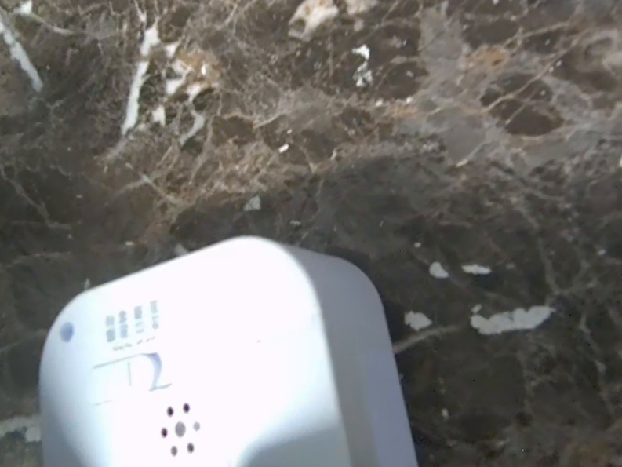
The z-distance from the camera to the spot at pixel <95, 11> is 20.9 cm.
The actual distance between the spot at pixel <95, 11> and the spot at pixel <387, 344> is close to 16.9 cm.
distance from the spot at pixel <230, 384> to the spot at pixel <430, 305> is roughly 5.8 cm
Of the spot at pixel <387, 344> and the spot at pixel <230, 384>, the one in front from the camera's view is the spot at pixel <230, 384>.
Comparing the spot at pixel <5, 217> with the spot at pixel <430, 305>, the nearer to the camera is the spot at pixel <430, 305>.
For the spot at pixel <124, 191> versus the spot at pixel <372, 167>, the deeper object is the spot at pixel <124, 191>.
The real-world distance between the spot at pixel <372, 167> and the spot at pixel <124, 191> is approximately 9.2 cm.
